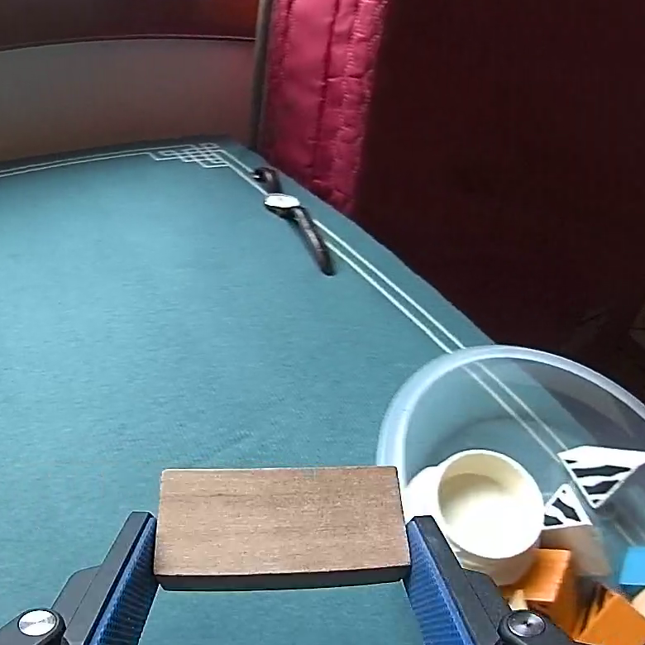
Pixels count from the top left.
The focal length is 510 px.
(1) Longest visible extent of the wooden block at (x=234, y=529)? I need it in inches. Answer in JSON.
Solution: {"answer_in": 2.2}
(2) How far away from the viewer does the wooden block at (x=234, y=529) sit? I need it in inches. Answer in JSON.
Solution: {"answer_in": 4.4}
